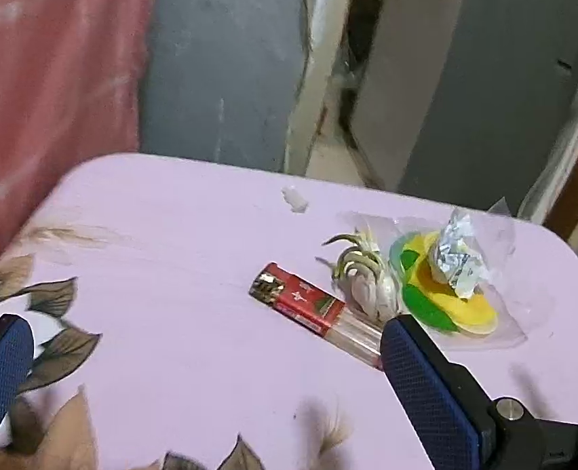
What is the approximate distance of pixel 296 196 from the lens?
29.1 cm

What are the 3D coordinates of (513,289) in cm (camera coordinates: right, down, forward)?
(16.6, 4.1, 27.0)

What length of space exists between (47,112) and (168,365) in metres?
0.168

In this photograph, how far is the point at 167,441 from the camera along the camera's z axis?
139 mm

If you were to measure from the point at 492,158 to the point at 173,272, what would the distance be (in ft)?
3.559

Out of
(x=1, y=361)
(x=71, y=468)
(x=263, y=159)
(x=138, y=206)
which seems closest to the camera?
(x=1, y=361)

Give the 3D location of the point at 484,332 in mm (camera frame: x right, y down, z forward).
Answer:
(120, 59, 228)

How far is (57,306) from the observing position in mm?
166

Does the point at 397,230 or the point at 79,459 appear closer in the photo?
the point at 79,459

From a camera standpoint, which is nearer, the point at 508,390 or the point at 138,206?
the point at 508,390

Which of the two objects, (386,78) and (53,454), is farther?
(386,78)

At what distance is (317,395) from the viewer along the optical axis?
174mm

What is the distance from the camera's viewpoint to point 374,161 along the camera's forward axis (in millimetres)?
1243

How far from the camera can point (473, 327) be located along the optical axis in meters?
0.228

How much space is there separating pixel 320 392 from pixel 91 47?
0.272 metres

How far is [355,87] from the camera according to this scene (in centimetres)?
144.9

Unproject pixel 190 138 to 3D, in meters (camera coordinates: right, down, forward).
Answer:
(-0.140, -0.141, 0.579)

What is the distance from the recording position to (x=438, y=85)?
0.916m

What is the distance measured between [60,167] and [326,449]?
243mm

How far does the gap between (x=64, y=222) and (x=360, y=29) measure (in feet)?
4.665

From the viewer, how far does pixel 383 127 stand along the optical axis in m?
1.189

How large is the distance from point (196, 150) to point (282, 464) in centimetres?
51.6

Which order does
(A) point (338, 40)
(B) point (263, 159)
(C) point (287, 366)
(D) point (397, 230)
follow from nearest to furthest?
(C) point (287, 366), (D) point (397, 230), (A) point (338, 40), (B) point (263, 159)
